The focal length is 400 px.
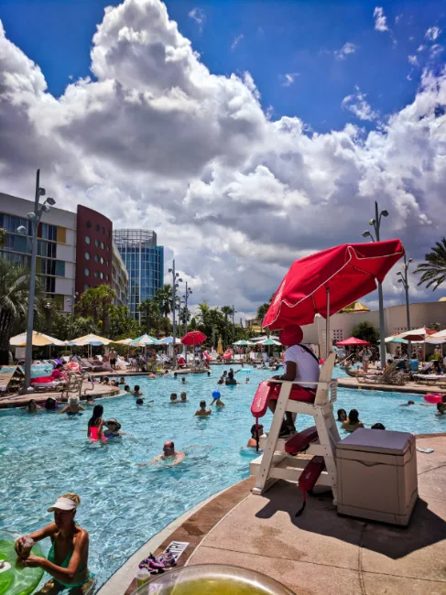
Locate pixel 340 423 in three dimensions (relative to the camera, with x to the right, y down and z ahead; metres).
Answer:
(3.40, 3.66, 11.75)

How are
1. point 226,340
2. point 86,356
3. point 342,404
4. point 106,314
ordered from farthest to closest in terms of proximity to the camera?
point 226,340, point 106,314, point 86,356, point 342,404

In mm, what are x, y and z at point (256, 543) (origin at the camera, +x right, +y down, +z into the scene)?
(289, 2097, 3451)

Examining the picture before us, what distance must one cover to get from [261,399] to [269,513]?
115 cm

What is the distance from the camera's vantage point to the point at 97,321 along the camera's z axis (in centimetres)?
5634

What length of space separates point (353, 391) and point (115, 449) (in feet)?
42.0

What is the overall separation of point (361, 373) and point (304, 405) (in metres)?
20.7

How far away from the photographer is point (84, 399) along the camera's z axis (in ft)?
53.9

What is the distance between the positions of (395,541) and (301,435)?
136cm

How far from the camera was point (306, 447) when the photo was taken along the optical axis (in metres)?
4.45

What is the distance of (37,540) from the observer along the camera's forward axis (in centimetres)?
336

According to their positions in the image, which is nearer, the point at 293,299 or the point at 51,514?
the point at 293,299

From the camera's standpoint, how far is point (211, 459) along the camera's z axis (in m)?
9.24

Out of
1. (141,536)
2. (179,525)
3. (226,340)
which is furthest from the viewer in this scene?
(226,340)

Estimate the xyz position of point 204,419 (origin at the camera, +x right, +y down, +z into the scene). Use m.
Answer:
(-0.63, 4.17, 13.81)

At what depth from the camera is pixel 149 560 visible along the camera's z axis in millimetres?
3205

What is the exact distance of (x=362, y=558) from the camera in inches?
125

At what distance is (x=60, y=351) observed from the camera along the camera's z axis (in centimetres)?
5050

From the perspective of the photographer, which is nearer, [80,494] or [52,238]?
[80,494]

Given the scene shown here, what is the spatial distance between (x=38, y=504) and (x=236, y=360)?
38675 millimetres

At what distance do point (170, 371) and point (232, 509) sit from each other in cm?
2676

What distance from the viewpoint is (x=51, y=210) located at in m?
58.8
